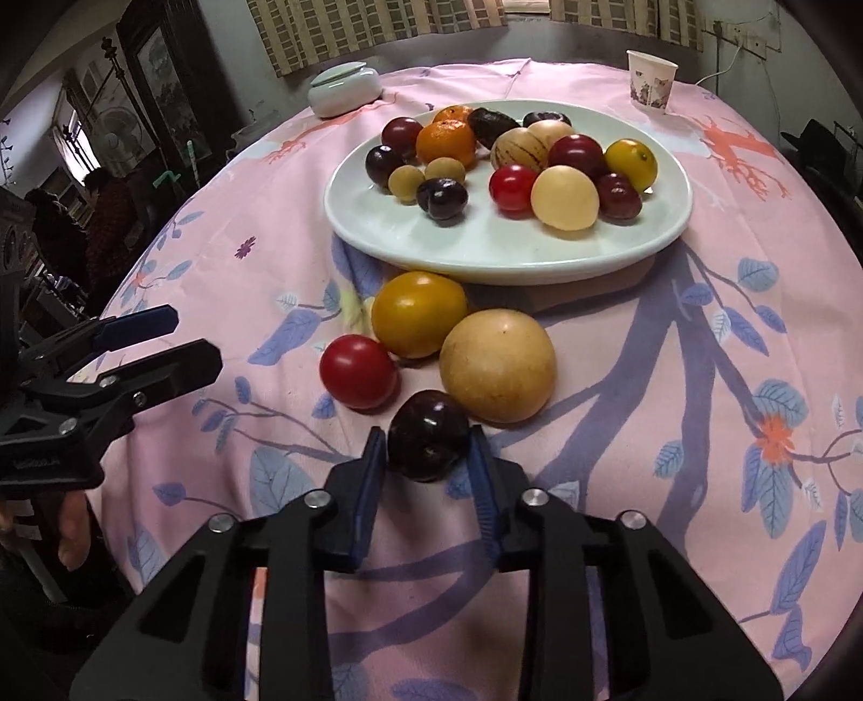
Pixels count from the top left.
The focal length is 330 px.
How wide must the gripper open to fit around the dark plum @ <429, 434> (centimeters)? Close to 2.8 centimeters.
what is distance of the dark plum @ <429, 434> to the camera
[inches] Estimated at 4.3 inches.
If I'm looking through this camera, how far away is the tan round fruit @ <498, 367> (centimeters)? Around 11.2 centimeters.
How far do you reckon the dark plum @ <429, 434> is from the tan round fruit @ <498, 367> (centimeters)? Roughly 3.3 centimeters in a straight line.
